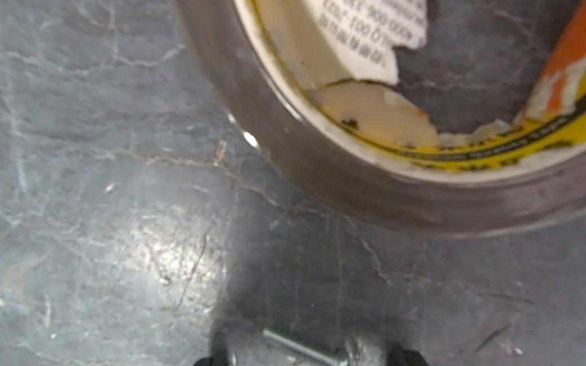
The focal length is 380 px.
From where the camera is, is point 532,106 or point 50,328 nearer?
point 532,106

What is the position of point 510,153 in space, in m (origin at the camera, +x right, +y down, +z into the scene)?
(0.041, -0.005, 0.069)

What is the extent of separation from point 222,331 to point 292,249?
1.11 inches

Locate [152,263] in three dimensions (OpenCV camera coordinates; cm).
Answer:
(-3.4, 1.8, 9.6)

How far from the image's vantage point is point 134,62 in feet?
0.28

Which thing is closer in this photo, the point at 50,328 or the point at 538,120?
the point at 538,120

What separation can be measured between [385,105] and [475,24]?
0.080 ft

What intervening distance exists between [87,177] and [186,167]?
0.93 inches

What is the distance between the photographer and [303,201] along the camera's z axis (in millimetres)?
90

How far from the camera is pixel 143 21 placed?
8.1 cm

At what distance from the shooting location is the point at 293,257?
93 mm

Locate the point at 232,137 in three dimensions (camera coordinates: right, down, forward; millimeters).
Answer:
(-13, -10, 87)

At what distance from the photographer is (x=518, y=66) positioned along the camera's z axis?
7.7cm

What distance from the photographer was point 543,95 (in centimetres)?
7.2

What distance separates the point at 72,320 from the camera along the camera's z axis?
102 mm

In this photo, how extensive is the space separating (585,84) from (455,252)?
0.140 ft

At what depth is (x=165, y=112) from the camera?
0.282ft

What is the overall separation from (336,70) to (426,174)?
0.082ft

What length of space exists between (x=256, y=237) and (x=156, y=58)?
4.4 cm

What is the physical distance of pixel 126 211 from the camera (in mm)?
93
